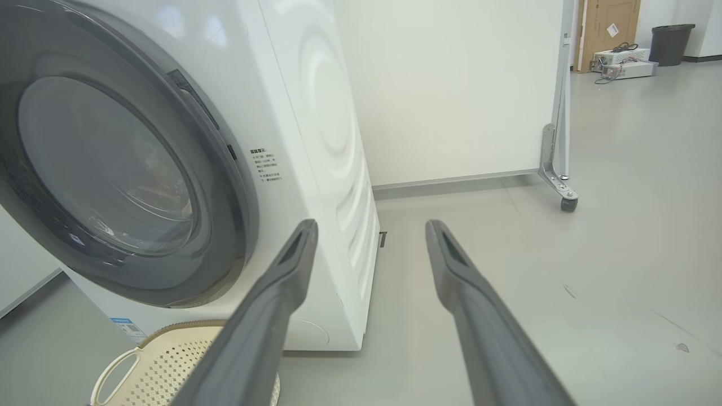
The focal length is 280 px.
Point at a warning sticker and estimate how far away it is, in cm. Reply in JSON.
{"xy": [264, 158], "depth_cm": 35.7}
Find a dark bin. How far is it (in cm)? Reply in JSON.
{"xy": [665, 45], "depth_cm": 217.3}
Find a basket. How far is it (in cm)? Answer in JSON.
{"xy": [169, 354], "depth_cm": 56.9}
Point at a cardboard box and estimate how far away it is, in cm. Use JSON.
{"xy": [607, 16], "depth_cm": 254.2}
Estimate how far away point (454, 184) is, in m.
1.156
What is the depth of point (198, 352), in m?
0.582
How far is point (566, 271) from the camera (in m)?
0.660
